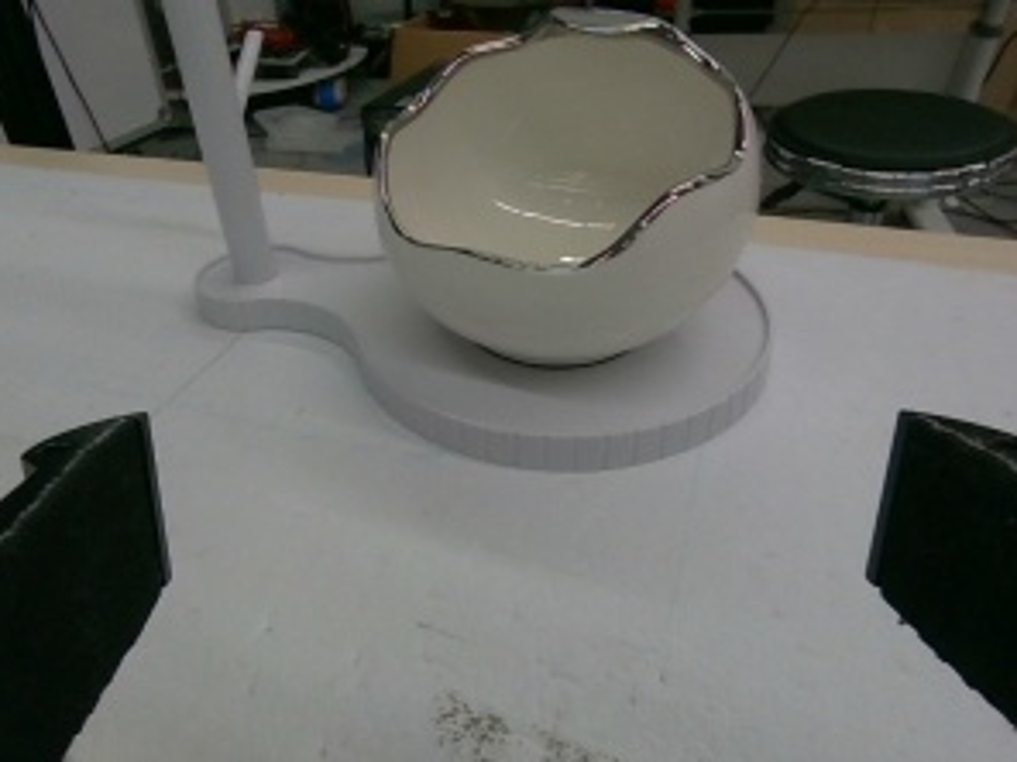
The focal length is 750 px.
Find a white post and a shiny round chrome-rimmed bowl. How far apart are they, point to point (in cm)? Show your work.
White post: at (225, 176), depth ≈ 32.2 cm
Shiny round chrome-rimmed bowl: at (572, 169), depth ≈ 31.0 cm
Difference in the image plane ≈ 14.7 cm
Depth difference = 32.2 − 31.0 = 1.2 cm
Straight-line distance = √(difference in the image plane² + depth difference²) = √(14.7² + 1.2²) = 14.7 cm
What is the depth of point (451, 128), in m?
0.298
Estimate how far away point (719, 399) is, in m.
0.263
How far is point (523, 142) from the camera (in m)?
0.307
